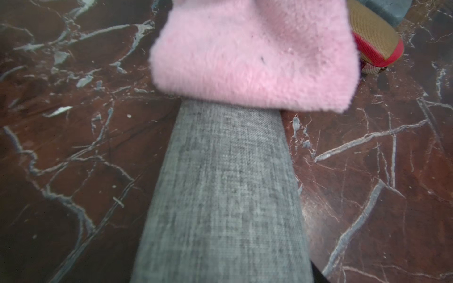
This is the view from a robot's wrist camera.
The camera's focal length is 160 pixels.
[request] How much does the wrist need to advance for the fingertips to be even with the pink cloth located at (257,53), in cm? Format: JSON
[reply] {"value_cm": 3.2}
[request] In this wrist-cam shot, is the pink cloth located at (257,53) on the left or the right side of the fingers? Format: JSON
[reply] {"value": "right"}
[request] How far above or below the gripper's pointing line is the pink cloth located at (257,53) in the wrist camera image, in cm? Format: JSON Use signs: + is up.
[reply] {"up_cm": 8.9}
